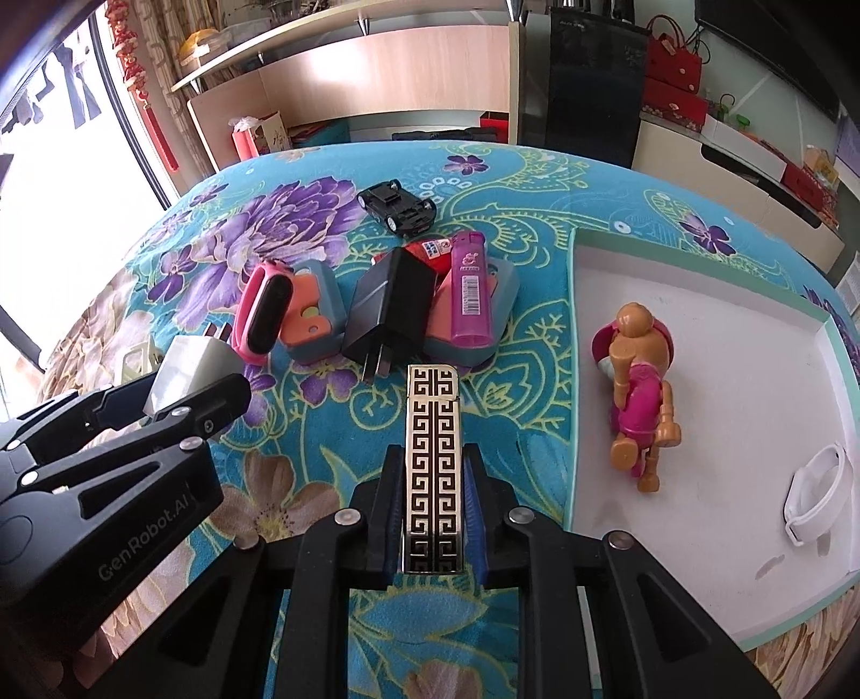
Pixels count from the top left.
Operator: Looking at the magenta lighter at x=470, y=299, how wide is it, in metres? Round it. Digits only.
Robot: 0.02
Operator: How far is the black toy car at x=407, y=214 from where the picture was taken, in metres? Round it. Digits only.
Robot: 0.21
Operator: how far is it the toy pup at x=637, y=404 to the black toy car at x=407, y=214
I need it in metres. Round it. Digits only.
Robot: 0.19
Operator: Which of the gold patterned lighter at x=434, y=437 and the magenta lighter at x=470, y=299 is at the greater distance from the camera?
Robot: magenta lighter
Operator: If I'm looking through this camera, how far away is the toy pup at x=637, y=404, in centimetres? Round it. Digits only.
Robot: 11
